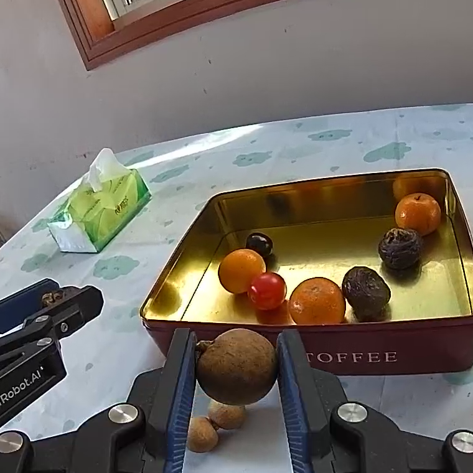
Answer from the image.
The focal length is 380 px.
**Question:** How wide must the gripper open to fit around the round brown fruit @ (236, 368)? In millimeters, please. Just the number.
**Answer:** 25

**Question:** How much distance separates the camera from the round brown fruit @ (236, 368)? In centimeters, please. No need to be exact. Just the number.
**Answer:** 11

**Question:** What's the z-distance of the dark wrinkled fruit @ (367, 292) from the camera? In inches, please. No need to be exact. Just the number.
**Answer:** 10

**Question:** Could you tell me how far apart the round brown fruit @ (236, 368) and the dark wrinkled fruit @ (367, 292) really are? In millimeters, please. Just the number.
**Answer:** 171

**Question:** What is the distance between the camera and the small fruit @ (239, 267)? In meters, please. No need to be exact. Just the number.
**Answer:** 0.32

